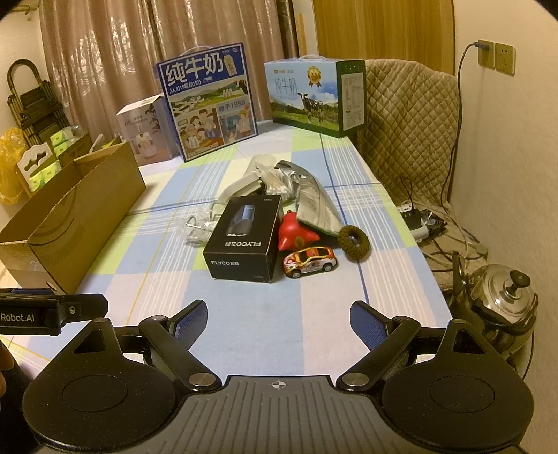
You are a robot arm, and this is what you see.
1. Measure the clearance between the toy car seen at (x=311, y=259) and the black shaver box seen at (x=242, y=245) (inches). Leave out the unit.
0.3
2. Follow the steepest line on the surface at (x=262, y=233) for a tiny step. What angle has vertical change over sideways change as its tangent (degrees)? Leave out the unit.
2
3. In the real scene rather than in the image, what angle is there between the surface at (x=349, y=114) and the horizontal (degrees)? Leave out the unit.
89
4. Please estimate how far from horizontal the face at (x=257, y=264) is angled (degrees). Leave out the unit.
82
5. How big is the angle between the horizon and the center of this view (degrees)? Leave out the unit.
39
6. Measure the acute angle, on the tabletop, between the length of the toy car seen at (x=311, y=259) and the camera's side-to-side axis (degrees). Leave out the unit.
7
